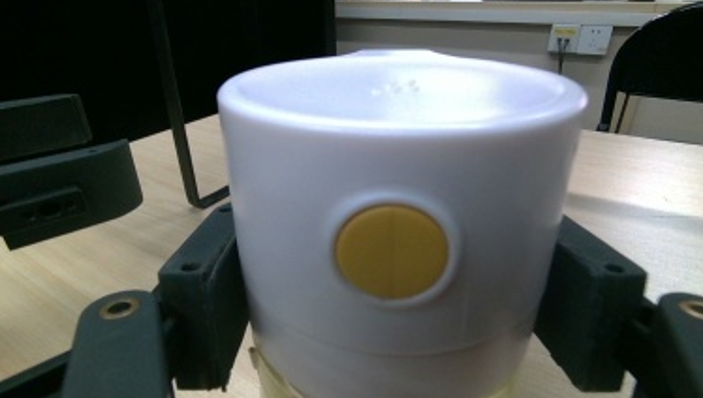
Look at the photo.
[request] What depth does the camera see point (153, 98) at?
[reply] About 132.3 centimetres.
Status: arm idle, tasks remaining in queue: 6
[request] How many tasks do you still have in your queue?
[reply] 6 tasks
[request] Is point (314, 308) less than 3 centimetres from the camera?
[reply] Nope.
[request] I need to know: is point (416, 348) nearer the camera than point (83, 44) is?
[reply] Yep.
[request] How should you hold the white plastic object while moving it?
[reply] Grip its sides evenly and firmly, keeping it upright without squeezing too hard.
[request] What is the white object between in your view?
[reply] The dark gripper fingers.
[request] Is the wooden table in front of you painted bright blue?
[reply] No, it's light wood-coloured.
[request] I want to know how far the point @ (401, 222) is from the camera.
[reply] Roughly 5.4 centimetres.
